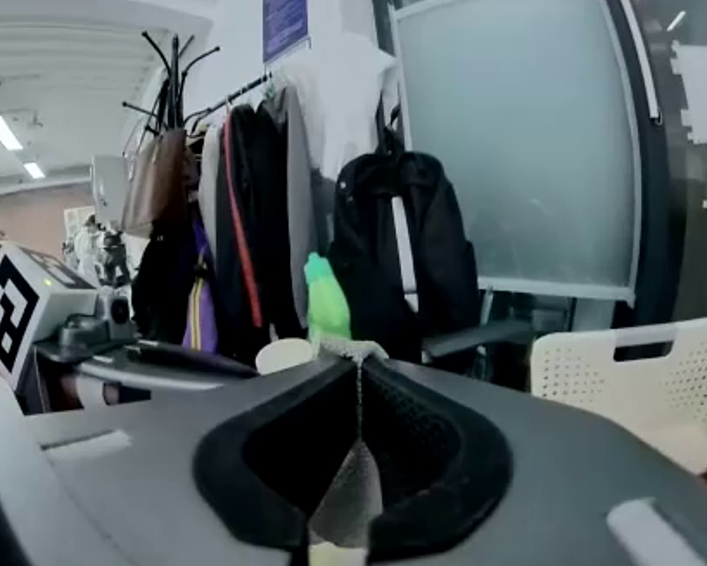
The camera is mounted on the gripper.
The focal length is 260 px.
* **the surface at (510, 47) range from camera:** 24.4 inches.
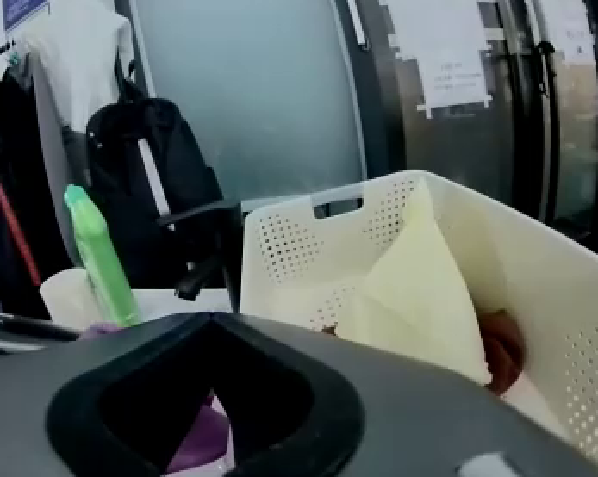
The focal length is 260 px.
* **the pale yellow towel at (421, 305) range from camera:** 9.2 inches.
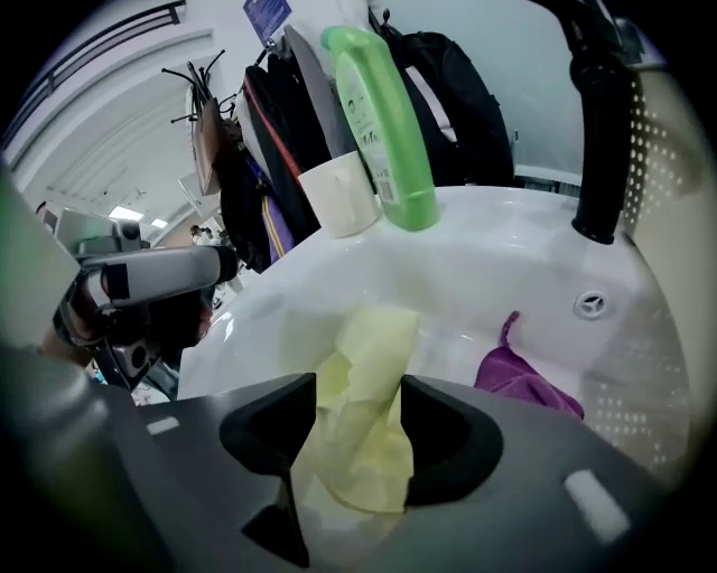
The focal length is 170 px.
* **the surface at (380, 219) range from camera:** 8.3 inches.
